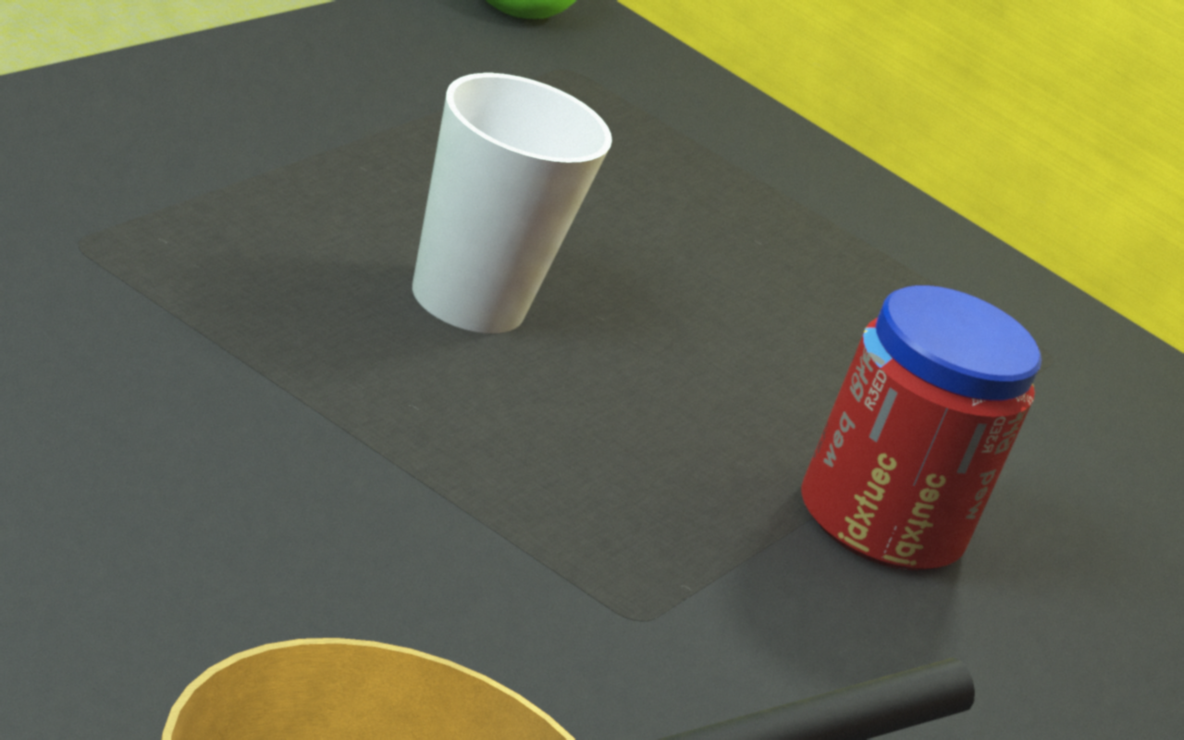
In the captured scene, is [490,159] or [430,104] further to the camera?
[430,104]

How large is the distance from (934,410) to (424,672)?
37.7cm

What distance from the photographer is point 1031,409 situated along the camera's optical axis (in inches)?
65.87

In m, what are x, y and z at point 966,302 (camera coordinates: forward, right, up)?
(1.489, 0.183, 0.033)

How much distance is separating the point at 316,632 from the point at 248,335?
23.2 cm

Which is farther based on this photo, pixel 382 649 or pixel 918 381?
pixel 918 381

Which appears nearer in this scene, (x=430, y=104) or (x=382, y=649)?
(x=382, y=649)

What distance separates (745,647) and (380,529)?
0.573ft

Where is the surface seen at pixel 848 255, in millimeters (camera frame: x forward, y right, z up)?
(1764, 149, 66)

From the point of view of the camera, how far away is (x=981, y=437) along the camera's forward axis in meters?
1.447

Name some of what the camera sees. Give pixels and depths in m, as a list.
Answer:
- cup (502, 197): 1.508 m

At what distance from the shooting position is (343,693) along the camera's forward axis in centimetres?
115.1

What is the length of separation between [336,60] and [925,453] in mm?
500

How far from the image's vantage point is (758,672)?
54.26 inches

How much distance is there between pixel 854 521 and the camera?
58.10 inches

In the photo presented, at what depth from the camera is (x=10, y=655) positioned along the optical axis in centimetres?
122.6

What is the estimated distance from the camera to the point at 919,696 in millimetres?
1184

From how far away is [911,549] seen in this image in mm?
1476
